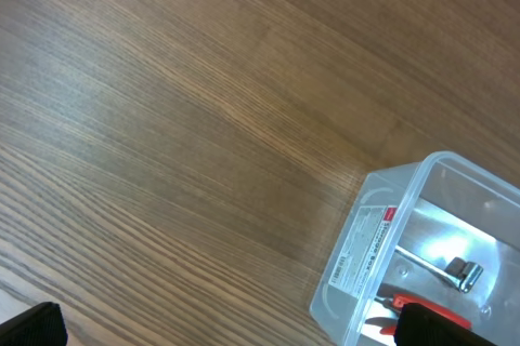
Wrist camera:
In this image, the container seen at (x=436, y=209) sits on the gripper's right.
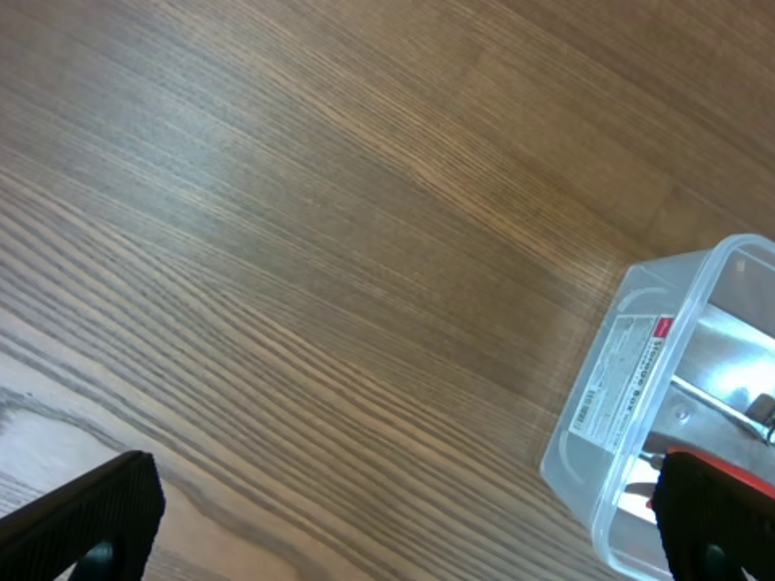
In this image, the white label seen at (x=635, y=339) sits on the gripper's right.
